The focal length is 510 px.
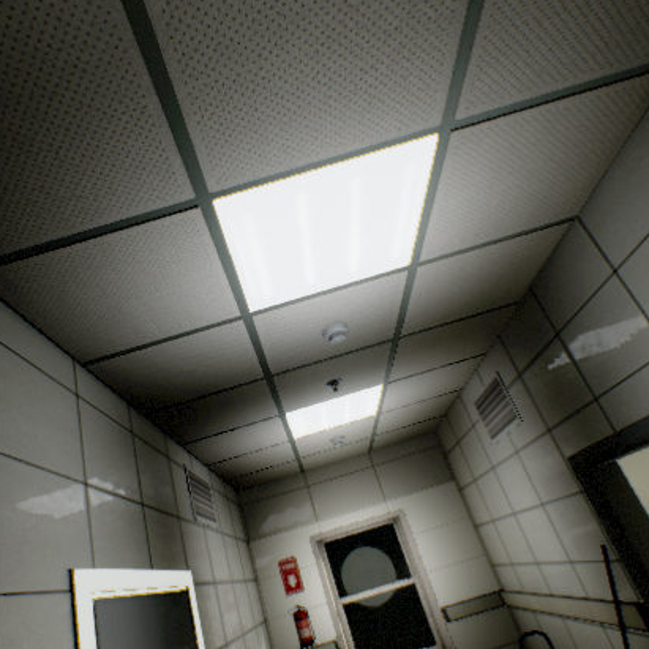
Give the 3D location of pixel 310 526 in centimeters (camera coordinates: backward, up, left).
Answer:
(-703, -283, 23)

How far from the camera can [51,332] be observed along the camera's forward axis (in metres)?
2.39

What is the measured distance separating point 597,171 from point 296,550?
5956 millimetres

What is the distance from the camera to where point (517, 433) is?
4806 millimetres

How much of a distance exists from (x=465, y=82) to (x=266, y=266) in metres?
1.15

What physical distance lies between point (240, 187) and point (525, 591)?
5787 millimetres

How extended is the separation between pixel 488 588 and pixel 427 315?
478 cm

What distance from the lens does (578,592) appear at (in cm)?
455

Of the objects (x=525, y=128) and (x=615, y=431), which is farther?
(x=615, y=431)

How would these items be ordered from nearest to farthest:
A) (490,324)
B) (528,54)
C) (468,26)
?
(468,26)
(528,54)
(490,324)

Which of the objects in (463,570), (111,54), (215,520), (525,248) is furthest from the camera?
(463,570)

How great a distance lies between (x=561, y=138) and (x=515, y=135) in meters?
0.27

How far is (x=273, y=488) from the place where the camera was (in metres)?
7.25

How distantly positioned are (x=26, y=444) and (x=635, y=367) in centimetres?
315

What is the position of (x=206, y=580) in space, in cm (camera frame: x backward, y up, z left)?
(-411, -214, 101)

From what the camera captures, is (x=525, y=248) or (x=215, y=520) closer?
(x=525, y=248)

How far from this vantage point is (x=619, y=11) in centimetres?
188

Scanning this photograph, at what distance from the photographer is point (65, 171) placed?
1.63 m

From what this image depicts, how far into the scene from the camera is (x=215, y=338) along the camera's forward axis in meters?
2.99

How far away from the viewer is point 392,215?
2486mm

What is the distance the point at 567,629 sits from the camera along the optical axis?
5009 mm

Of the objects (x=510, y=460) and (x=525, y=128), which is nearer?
(x=525, y=128)

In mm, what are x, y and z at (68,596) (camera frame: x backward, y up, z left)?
(-1945, -1112, 1051)
